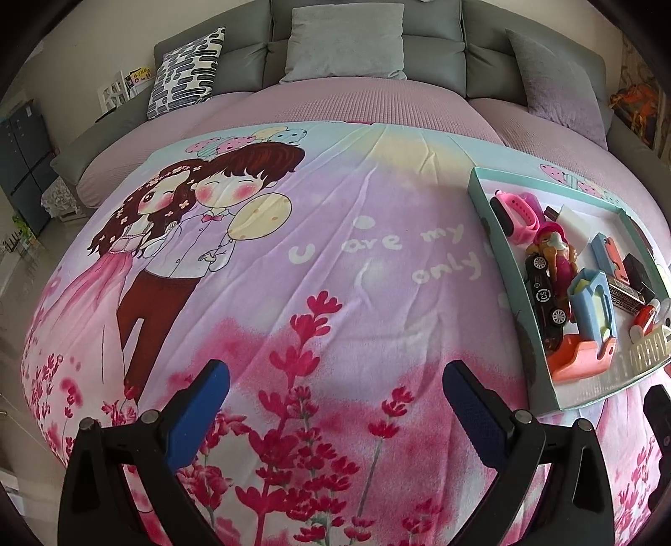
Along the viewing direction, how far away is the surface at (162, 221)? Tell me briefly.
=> The surface at (162, 221) appears at a camera distance of 24.6 centimeters.
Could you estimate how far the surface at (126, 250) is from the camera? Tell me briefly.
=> The range from the camera to the surface at (126, 250) is 22.5 centimeters.
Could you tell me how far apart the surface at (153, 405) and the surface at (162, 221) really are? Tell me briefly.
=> The distance from the surface at (153, 405) to the surface at (162, 221) is 21.0 centimeters.
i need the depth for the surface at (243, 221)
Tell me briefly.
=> The surface at (243, 221) appears at a camera distance of 23.4 centimeters.
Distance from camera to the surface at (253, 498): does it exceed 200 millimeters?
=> No.
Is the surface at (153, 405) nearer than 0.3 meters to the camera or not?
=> Yes.
